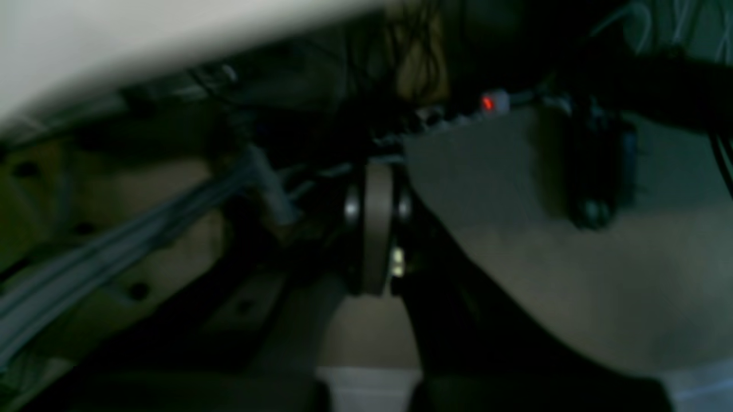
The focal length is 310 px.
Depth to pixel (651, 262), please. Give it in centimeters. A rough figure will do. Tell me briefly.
The camera is separated from pixel (651, 262) by 19 cm.
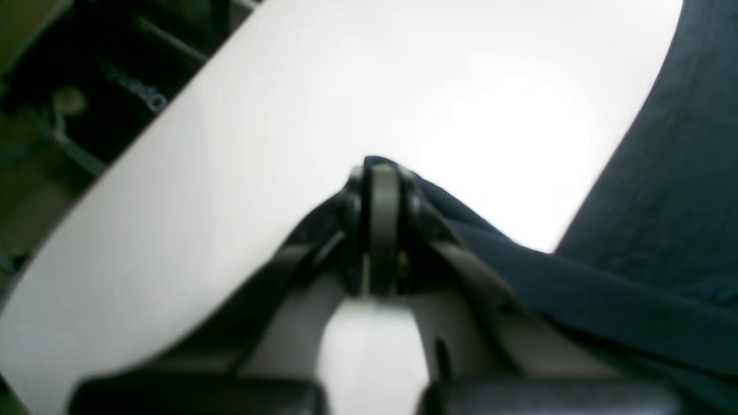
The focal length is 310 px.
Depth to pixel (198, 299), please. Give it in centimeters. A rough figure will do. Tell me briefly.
The camera is separated from pixel (198, 299) by 18 cm.
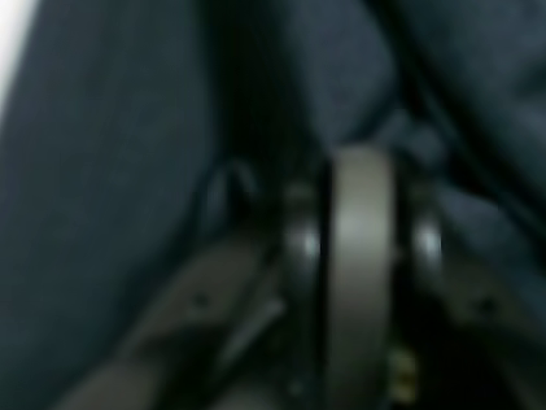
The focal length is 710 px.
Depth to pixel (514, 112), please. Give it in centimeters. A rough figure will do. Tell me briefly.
The camera is separated from pixel (514, 112) by 15 cm.
